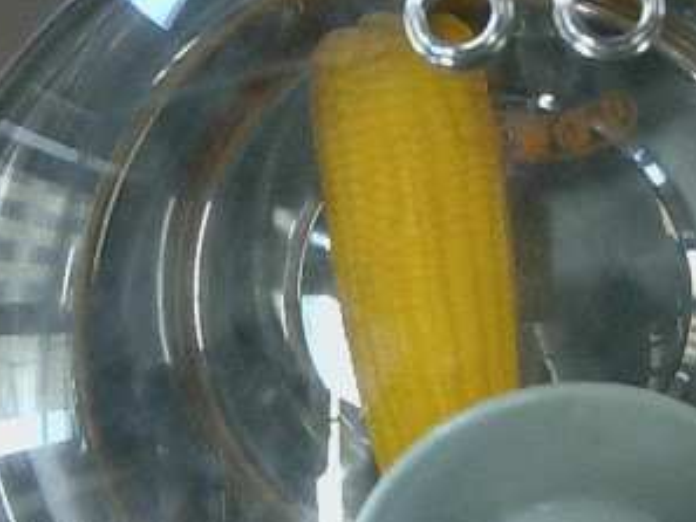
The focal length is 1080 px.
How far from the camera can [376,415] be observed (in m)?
0.275

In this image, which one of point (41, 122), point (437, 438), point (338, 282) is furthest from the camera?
point (338, 282)

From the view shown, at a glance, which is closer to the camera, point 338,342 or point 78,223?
point 78,223

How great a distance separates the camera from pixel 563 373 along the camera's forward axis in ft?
0.898

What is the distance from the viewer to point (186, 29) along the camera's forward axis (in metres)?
0.216

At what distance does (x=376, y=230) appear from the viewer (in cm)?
25.1

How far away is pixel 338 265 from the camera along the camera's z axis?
0.852 ft

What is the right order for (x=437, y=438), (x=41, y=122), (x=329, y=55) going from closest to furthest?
(x=437, y=438), (x=41, y=122), (x=329, y=55)

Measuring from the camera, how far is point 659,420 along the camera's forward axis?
159 mm

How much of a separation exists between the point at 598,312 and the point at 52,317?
0.129m

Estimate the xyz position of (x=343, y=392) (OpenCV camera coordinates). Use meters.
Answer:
(-0.001, 0.034, 0.288)

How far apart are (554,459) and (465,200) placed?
100 millimetres

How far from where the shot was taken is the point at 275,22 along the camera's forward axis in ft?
0.731

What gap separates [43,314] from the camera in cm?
23.0

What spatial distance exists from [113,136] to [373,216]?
61mm

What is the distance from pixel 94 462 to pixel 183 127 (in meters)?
0.073

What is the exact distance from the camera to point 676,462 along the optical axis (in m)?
0.157

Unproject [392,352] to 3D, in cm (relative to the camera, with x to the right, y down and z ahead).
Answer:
(1.1, 2.2, 26.3)

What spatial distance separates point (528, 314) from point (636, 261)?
31 millimetres

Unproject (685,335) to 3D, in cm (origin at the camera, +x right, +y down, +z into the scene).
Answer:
(8.6, 2.0, 27.2)

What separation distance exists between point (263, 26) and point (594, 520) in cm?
12.3

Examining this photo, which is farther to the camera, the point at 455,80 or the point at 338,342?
the point at 338,342

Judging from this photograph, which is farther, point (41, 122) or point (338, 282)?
point (338, 282)
